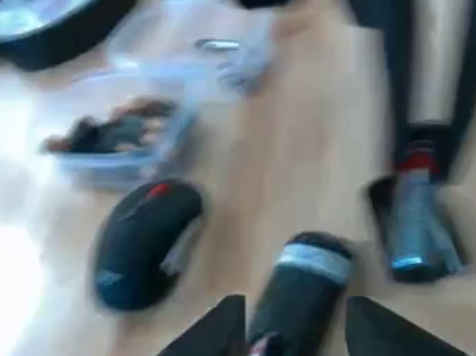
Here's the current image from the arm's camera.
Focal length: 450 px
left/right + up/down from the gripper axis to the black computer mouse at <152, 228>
Left by 0.076 meters; down by 0.039 meters.

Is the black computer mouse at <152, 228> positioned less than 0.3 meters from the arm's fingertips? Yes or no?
Yes.

